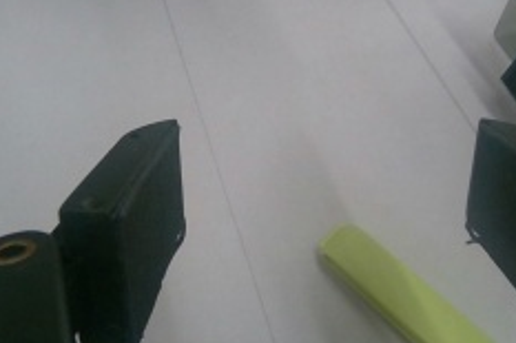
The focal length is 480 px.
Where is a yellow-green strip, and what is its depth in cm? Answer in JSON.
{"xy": [413, 306], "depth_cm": 13.3}
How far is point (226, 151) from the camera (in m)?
0.173
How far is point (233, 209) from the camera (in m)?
0.161
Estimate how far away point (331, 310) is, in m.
0.144
